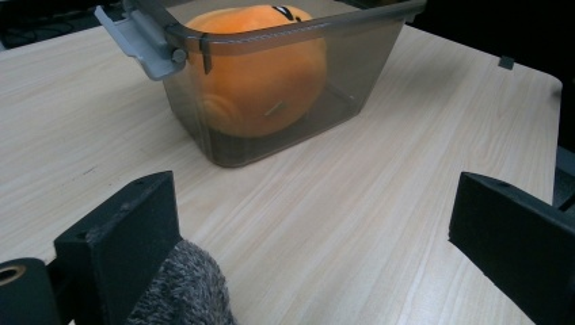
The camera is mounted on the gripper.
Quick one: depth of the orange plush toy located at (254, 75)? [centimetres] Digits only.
20.3
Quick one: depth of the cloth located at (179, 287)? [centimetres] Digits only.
13.8
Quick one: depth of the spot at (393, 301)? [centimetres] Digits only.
20.1
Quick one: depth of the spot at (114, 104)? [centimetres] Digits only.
31.5
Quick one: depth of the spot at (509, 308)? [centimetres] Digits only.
20.6
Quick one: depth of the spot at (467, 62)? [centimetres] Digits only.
47.3
